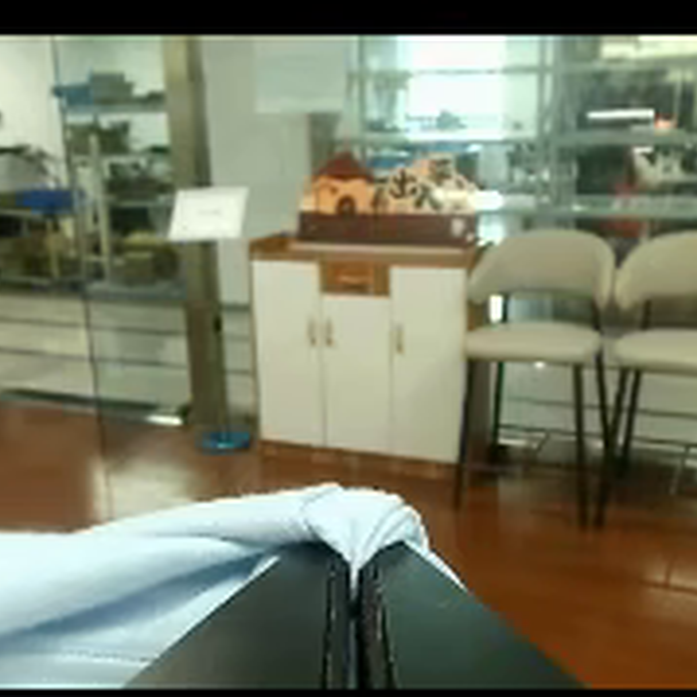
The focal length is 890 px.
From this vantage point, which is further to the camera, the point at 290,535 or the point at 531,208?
the point at 531,208

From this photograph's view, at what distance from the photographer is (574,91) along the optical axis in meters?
3.121

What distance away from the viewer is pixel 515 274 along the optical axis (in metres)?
3.176

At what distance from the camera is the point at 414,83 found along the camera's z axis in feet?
10.822

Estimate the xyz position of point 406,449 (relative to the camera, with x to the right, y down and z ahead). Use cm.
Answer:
(23.1, 40.2, 354.1)

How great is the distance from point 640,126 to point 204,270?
1802 mm

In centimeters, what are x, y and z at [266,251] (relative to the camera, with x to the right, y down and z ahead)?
(-32.8, -38.9, 359.2)

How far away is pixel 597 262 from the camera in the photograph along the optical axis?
308.0 centimetres

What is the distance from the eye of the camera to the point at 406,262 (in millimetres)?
3353

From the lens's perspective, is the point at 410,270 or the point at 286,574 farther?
the point at 410,270

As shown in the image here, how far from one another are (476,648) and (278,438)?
3.678 m

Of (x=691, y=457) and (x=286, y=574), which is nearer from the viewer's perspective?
(x=286, y=574)

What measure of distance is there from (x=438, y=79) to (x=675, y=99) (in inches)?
30.98

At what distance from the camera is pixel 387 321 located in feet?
11.280

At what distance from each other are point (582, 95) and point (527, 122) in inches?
7.56

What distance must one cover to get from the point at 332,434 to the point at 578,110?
1512mm

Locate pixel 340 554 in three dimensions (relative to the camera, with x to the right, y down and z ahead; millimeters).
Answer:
(-1, 33, 142)

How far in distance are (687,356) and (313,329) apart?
54.92 inches

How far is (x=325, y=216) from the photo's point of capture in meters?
3.501

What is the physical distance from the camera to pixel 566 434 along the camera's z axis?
3491mm

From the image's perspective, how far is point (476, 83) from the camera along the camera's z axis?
322.4 cm
